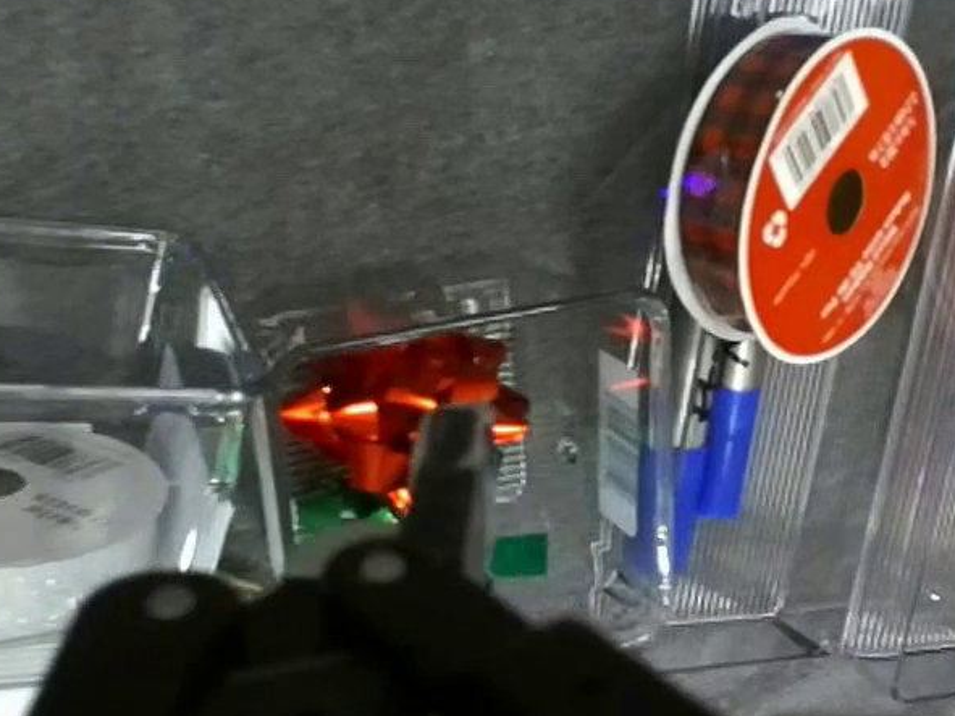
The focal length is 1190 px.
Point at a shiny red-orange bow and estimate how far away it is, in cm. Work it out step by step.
Location: (380, 387)
Opposite edges: (329, 456), (504, 347)
Size in pixels = sqrt((504 - 329)^2 + (456 - 347)^2) = 206 px
True size ≈ 5.9 cm
Distance = focal length * true size / size in pixels = 1190 * 5.9 / 206 = 34.1 cm
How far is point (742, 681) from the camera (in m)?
0.449
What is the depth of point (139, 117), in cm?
30.3
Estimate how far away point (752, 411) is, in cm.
39.7
